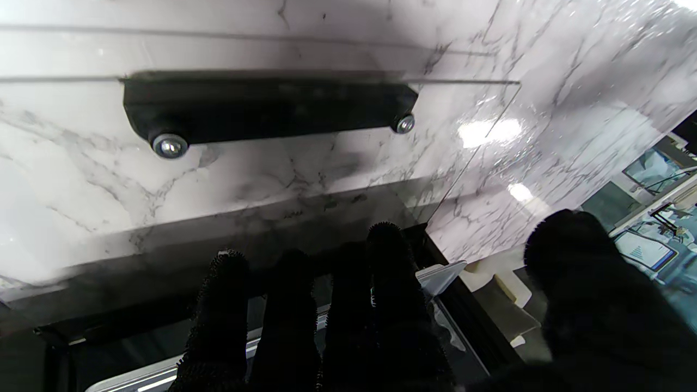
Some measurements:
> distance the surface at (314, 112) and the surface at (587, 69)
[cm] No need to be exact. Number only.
25
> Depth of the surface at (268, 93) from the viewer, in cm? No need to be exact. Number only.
11
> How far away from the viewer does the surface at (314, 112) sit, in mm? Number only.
125
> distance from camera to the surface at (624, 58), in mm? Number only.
256
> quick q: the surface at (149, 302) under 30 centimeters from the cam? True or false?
True
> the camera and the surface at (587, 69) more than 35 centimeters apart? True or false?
False
